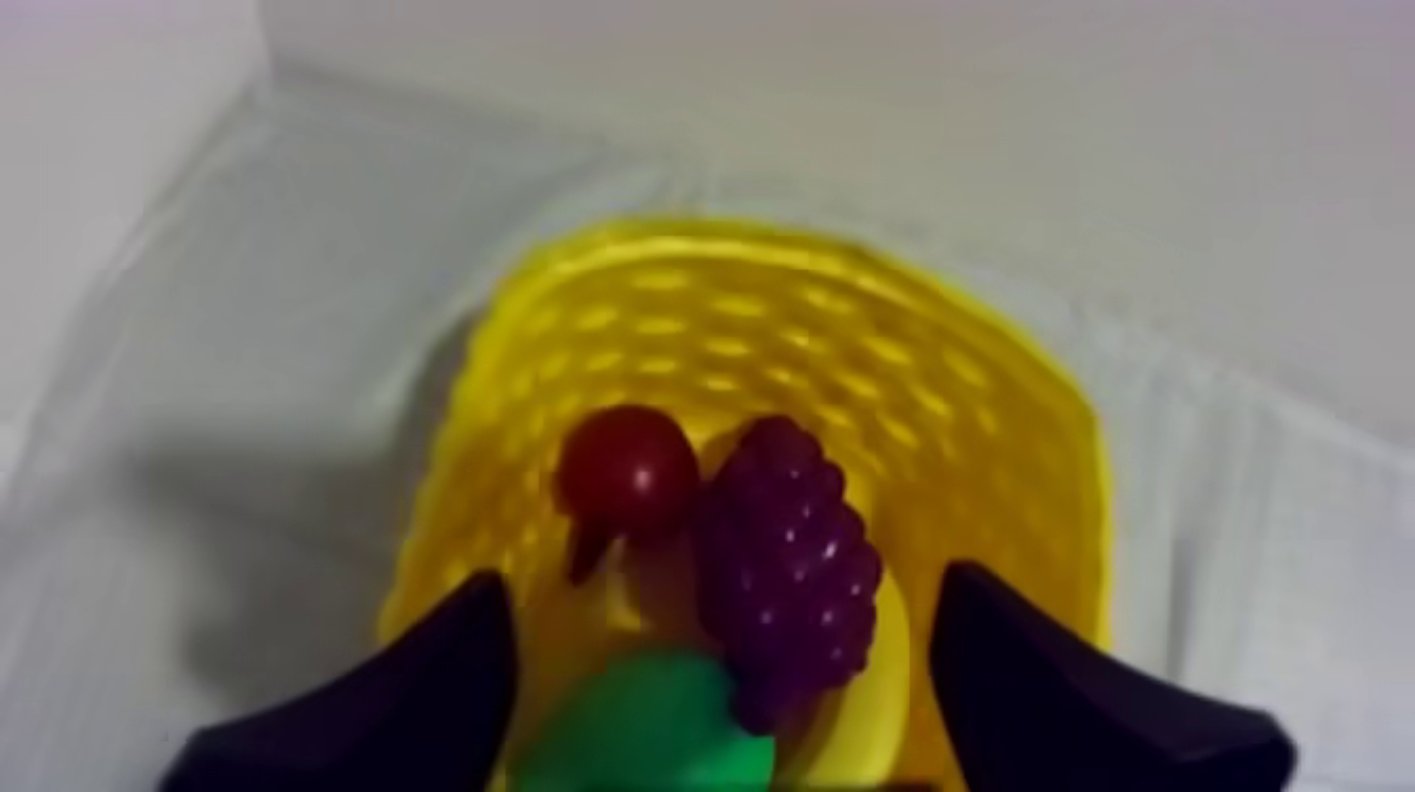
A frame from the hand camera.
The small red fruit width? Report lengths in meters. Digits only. 0.053
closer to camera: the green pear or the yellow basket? green pear
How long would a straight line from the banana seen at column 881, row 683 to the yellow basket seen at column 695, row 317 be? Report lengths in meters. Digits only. 0.148
